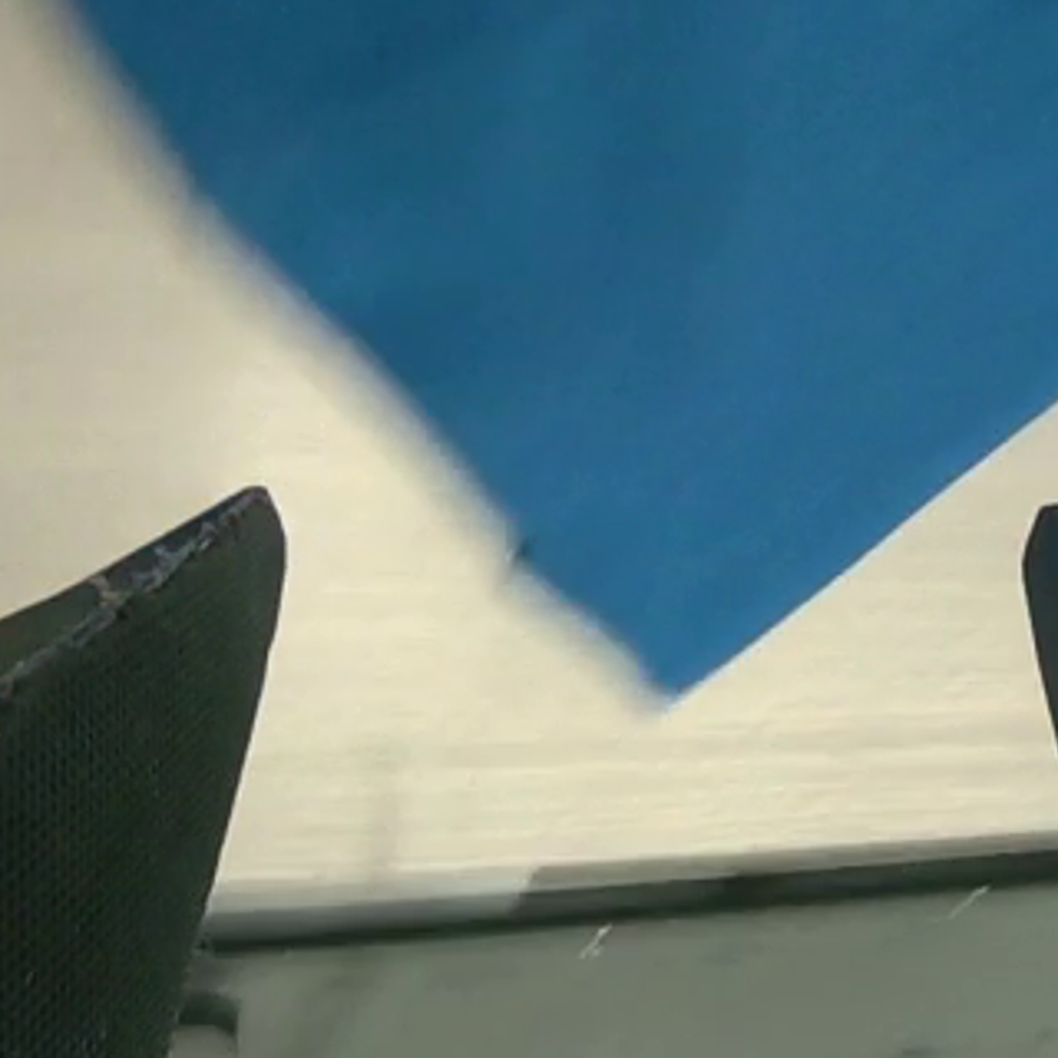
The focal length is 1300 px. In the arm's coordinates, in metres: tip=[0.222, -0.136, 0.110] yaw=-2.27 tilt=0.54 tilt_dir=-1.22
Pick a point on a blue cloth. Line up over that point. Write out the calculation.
Blue cloth: pixel (732, 8)
Where the gripper would land: (509, 255)
Error right in the picture ≈ 0.041 m
Error up in the picture ≈ 0.043 m
Picture right, in the arm's axes = (cos(yaw), sin(yaw)) = (cos(-2.27), sin(-2.27)) = (-0.644, -0.765)
Picture up, in the arm's axes = (-sin(yaw), cos(yaw)) = (0.765, -0.644)
Move = error right * picture right + error up * picture up = 0.041 * (-0.644, -0.765) + 0.043 * (0.765, -0.644) = (0.006, -0.059) m
Goal = tip + move = (0.222, -0.136) + (0.006, -0.059) = (0.228, -0.195) m
Distance to move = sqrt(0.006^2 + (-0.059)^2) = 0.059 m
Lined up before the move (within 0.02 m)? 0.059 >= 0.02, so no
